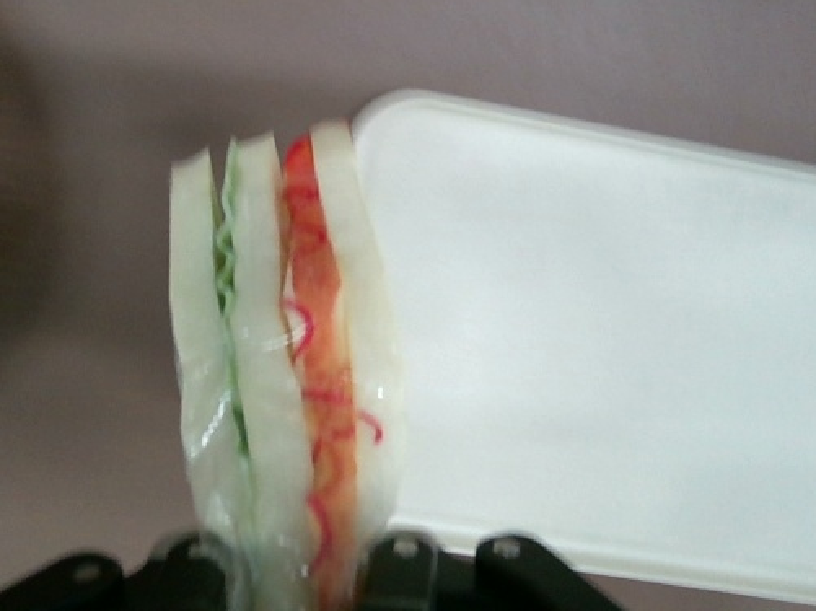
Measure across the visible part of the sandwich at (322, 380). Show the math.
True span ≈ 4.3 cm
Endpoints: (182, 394), (399, 373)
Apparent span = sqrt((399 - 182)^2 + (394 - 373)^2) = 218 px
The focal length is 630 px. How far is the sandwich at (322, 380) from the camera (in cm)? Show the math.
Distance from the camera = focal length * true span / apparent span = 630 * 4.3 / 218 = 12.4 cm
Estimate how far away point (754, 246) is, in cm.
33.4
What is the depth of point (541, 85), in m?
0.309
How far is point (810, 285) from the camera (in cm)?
34.1
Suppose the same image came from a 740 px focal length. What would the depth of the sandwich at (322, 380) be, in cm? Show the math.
Distance from the camera = focal length * true span / apparent span = 740 * 4.3 / 218 = 14.6 cm
